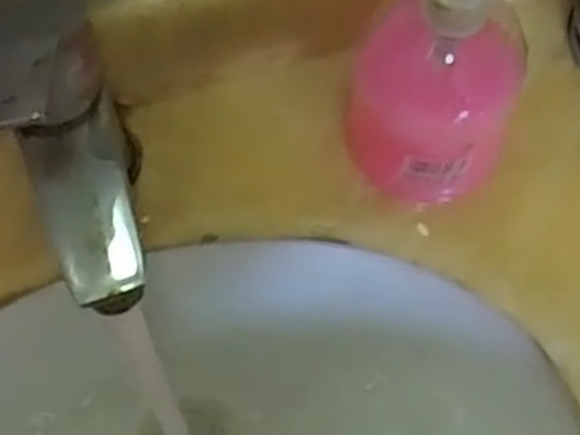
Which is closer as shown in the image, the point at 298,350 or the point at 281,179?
the point at 281,179

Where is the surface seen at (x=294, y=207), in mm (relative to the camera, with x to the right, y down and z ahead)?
(3, -5, 488)

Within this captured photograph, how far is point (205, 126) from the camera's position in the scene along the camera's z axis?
0.503 meters

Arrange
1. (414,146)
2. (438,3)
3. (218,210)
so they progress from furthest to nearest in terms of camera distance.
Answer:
(218,210) → (414,146) → (438,3)

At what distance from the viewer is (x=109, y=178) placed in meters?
0.404

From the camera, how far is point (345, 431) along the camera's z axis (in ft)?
1.756

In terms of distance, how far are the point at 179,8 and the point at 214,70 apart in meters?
0.054

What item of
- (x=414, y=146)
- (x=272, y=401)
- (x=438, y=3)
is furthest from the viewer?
(x=272, y=401)

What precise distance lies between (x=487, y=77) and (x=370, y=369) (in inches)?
7.83

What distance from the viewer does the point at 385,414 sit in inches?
20.91

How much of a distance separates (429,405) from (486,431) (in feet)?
0.121

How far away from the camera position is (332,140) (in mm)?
496

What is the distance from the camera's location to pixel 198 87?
0.507 meters

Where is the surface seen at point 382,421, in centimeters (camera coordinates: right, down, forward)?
(5.6, 12.3, 53.1)

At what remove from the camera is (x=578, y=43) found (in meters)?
0.516

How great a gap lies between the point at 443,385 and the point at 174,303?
170 millimetres

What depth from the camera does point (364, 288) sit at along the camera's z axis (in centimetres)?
54.0

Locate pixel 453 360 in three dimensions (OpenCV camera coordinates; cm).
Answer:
(9.7, 8.5, 52.3)

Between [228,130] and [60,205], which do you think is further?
[228,130]

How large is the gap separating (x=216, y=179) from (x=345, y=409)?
0.161 meters

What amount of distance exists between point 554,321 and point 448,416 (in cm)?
9.9

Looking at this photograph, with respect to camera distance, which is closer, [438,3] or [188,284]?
[438,3]

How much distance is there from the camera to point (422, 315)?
0.530 meters
